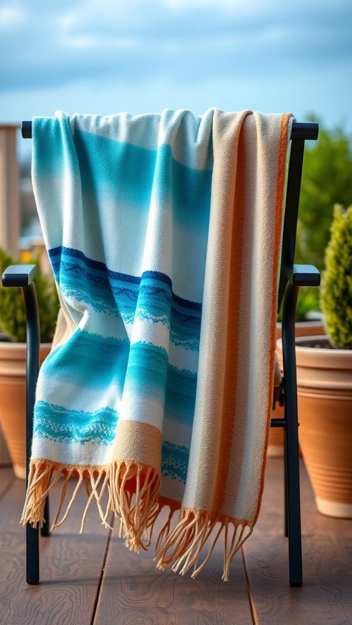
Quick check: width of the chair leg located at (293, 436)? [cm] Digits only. 3
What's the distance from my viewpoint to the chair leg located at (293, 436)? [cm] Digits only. 196
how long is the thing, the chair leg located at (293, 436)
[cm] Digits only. 63
